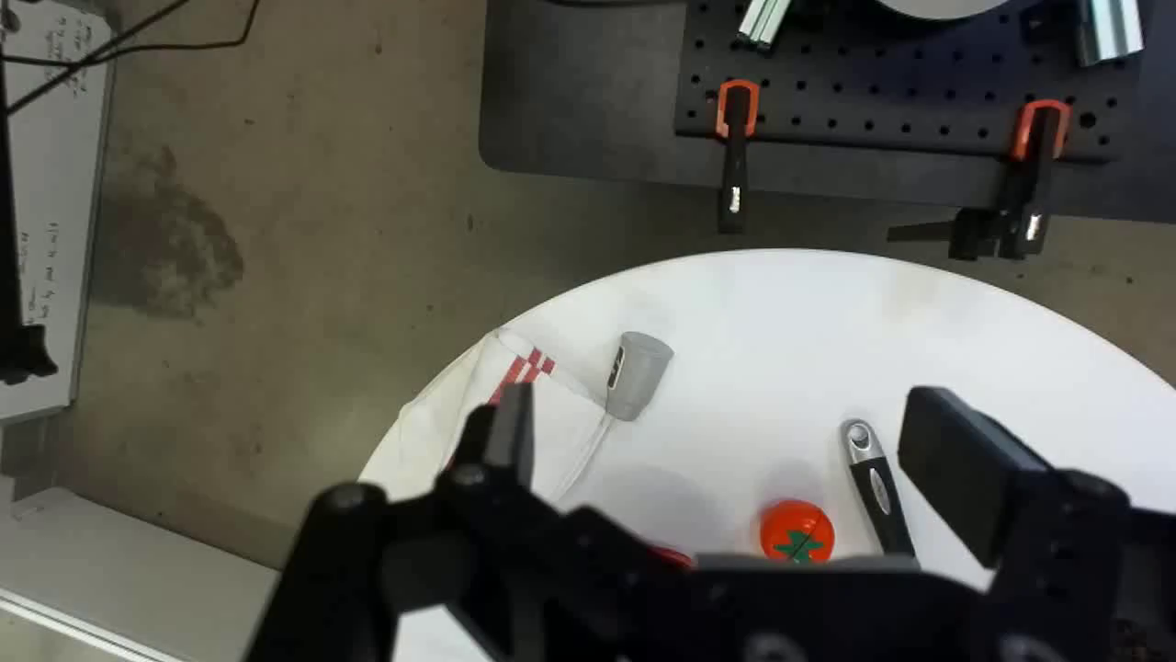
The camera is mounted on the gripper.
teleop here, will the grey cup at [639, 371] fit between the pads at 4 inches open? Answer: yep
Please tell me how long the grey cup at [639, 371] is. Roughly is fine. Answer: 3 inches
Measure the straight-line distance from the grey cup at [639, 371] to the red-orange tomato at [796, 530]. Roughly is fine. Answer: 7 inches
